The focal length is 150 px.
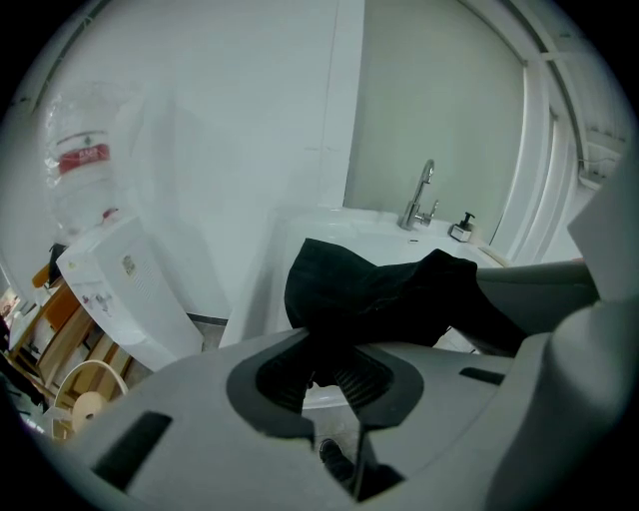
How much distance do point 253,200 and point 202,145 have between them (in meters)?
0.275

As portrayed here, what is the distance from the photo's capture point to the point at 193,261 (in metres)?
0.606

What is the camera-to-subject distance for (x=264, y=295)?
21.3 cm

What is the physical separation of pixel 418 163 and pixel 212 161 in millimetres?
862

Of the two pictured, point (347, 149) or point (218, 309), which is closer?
point (347, 149)

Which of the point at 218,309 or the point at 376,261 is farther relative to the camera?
the point at 218,309

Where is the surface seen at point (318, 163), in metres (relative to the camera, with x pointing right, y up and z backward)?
(-0.005, 0.294, -0.445)

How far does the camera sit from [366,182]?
24.28 inches

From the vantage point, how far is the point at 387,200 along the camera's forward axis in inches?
26.01

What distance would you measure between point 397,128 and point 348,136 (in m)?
0.314

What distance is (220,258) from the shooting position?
2.001 ft

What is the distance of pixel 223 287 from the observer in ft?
2.300

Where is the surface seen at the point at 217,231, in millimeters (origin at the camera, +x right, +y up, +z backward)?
(-414, 92, -540)

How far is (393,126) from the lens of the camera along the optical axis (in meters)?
0.494

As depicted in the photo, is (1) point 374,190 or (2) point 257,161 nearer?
(2) point 257,161

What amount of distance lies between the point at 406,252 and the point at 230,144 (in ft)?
2.372

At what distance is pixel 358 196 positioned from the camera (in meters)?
0.646

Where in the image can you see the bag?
(378, 289)
